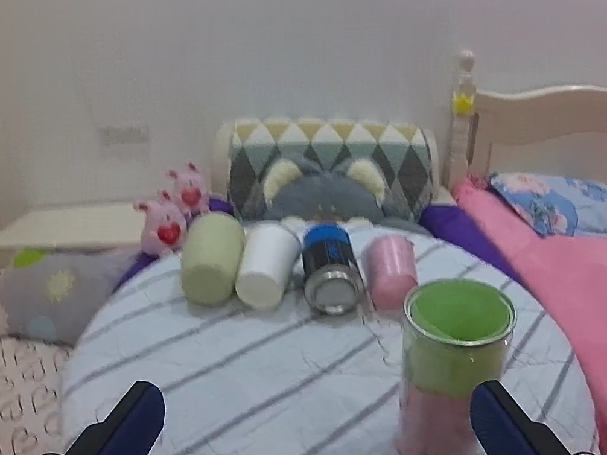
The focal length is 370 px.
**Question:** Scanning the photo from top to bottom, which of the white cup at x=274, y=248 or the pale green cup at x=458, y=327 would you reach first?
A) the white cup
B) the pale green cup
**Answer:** A)

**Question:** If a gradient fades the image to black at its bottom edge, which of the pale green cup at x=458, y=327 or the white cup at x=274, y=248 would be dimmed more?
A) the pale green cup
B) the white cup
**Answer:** A)

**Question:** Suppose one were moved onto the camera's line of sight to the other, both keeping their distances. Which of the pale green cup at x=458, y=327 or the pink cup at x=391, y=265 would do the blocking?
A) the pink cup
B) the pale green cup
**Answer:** B)

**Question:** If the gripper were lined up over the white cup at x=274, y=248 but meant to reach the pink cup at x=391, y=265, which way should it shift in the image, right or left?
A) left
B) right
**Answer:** B)

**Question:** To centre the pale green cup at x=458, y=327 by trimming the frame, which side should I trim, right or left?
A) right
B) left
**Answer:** B)

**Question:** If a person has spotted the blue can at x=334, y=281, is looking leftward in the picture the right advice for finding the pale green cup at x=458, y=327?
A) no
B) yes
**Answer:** A)

